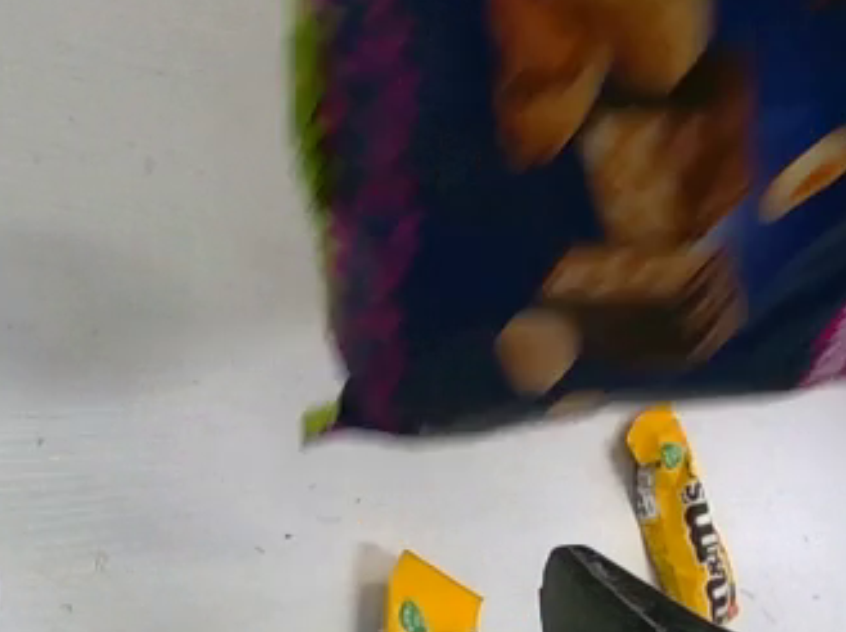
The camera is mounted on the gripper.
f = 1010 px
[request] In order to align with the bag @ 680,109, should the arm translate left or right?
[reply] right
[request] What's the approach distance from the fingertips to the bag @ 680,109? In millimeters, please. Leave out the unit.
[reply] 82
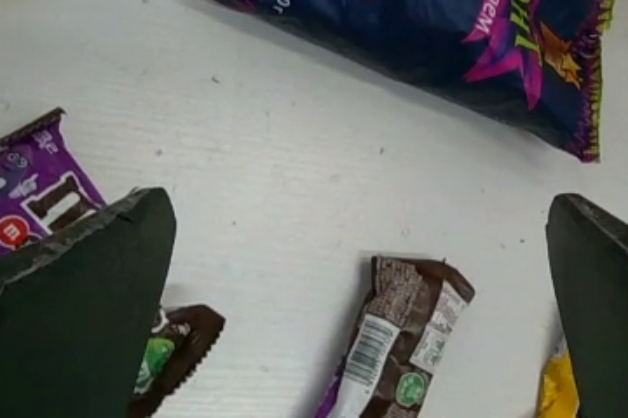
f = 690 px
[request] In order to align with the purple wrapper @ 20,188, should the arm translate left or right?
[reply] left
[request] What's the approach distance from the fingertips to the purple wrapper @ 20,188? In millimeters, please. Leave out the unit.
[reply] 61
